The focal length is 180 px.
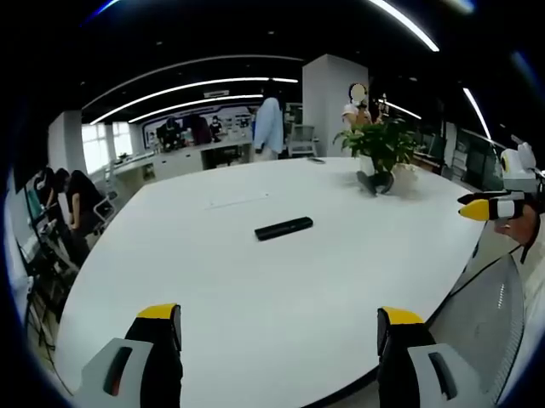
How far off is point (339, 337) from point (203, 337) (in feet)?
0.64

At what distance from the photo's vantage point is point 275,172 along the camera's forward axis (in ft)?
2.97

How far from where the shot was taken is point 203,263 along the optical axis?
1.130 ft

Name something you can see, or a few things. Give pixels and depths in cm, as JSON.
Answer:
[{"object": "large white table", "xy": [255, 289], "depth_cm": 29.0}]

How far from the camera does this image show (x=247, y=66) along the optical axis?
277.1cm

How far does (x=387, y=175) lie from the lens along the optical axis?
648 mm

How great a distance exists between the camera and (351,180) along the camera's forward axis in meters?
0.78

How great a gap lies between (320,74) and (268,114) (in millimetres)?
1784

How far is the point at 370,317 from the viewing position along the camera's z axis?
22.5cm

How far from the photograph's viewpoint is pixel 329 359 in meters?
0.18

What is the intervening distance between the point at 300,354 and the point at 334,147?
2.85 m

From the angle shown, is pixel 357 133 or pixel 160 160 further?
pixel 160 160

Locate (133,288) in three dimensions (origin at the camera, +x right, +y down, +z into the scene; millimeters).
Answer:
(-309, 148, 260)

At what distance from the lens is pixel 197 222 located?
19.13 inches

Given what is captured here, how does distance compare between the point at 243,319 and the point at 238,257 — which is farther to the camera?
the point at 238,257

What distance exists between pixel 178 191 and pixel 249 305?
681 millimetres

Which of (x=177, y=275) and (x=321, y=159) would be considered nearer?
(x=177, y=275)

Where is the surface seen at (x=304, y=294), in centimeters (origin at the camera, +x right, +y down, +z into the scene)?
(3.9, 12.7, 27.9)
